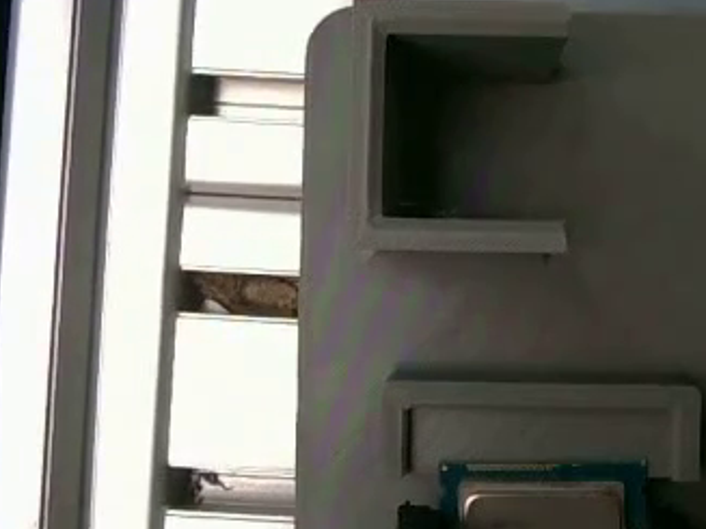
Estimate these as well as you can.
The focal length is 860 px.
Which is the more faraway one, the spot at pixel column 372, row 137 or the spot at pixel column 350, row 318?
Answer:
the spot at pixel column 350, row 318
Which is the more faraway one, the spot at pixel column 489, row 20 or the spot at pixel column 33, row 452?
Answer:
the spot at pixel column 33, row 452
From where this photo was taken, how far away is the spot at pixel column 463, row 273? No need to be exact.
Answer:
0.17 meters
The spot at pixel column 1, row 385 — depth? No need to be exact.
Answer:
0.18 meters
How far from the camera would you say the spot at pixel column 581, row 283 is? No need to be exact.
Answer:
0.16 meters
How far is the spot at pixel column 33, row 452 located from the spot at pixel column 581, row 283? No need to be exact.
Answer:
0.11 meters
